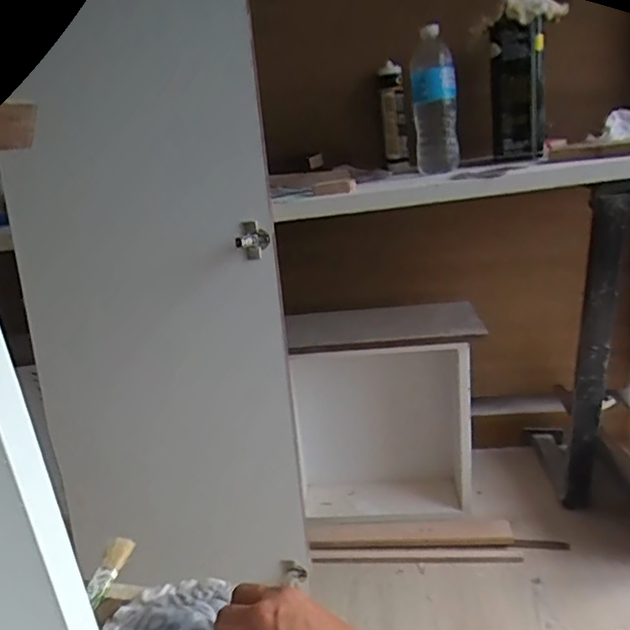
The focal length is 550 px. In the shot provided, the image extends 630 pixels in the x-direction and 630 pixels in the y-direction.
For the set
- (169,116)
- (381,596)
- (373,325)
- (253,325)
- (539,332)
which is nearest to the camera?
(169,116)

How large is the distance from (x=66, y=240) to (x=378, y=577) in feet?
2.89

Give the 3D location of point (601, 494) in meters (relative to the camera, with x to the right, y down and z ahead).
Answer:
(0.613, 0.384, 1.173)

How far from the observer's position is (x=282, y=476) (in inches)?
39.20

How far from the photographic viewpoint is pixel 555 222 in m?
1.01

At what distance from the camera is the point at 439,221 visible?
40.89 inches

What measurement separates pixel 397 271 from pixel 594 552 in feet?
2.38

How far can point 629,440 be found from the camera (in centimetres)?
137.6

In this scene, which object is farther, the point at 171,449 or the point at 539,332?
the point at 539,332

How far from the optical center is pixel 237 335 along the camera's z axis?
950 millimetres

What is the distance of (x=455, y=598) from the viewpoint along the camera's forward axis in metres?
1.06

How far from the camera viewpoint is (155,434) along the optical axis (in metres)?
1.01

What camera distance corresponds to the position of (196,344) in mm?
974

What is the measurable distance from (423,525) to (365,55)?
1000mm

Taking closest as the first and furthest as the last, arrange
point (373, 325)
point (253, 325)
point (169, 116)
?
point (169, 116)
point (253, 325)
point (373, 325)

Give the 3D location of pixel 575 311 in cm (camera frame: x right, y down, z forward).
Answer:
(60.9, -0.9, 128.2)

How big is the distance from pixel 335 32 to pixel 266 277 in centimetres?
58.0

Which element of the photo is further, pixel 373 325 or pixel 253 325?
pixel 373 325

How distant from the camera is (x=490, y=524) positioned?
3.899ft

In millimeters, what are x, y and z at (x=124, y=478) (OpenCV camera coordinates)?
(-349, 299, 1003)

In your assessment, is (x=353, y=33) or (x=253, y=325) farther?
(x=353, y=33)

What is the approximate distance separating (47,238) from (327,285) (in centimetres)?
75.1

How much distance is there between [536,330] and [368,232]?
1.736 ft
